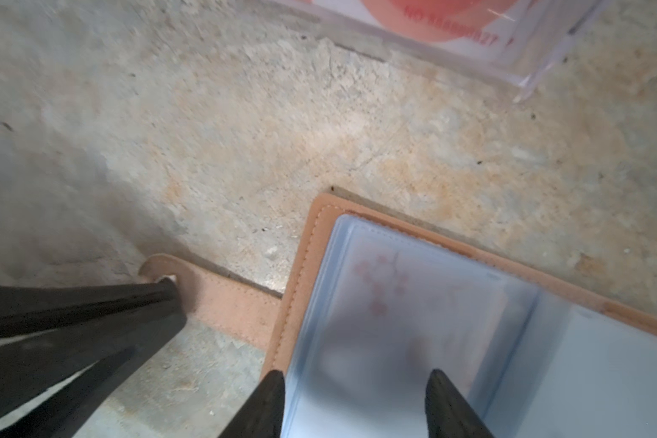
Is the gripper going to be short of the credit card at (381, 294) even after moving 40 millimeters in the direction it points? no
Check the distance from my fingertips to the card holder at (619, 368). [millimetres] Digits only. 91
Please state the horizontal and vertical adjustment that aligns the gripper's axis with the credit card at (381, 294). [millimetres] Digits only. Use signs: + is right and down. (+10, -18)
